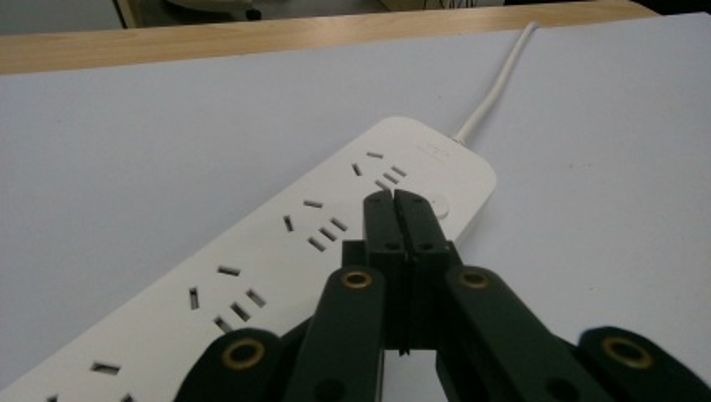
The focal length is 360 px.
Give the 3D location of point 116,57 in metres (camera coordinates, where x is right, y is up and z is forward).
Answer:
(-0.184, 0.111, 0.279)

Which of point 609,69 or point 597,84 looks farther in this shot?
point 609,69

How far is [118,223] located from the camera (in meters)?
0.164

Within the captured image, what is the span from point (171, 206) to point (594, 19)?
0.531m

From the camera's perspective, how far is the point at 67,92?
0.710 ft

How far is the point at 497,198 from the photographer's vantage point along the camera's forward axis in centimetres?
20.7

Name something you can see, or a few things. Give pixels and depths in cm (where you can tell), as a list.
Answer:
- round button (436, 206)
- power strip (277, 252): 13.2 cm

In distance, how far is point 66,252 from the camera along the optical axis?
0.501 ft

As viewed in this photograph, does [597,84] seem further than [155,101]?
Yes

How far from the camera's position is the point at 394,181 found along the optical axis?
0.162 meters

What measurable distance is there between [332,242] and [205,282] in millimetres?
46

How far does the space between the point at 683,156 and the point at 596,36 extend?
0.625 ft

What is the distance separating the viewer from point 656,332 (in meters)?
0.163

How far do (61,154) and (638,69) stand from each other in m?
0.460

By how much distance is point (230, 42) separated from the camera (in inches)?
12.34

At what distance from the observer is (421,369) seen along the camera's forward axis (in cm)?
13.7

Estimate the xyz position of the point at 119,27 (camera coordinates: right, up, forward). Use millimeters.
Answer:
(-694, 513, 1066)

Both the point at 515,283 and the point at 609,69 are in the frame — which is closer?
the point at 515,283
